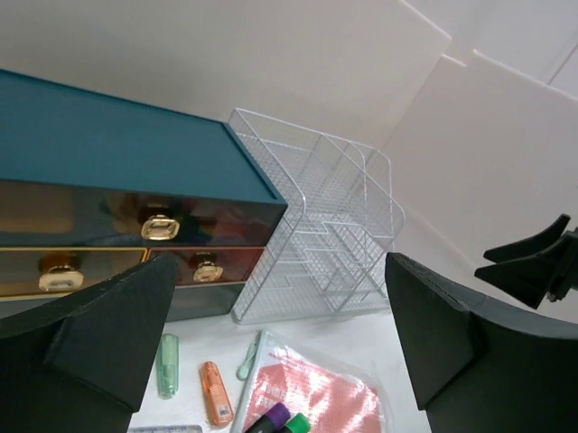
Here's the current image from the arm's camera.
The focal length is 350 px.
- To push the green highlighter at (x=167, y=356) off the nearer of the photo's left and right edges, which side of it do I poke, right or left?
= right
- If you average the pixel positions of the purple highlighter at (x=277, y=415) and the green highlighter at (x=167, y=356), is the result to the left or right of the green highlighter at (x=167, y=356)?
= right
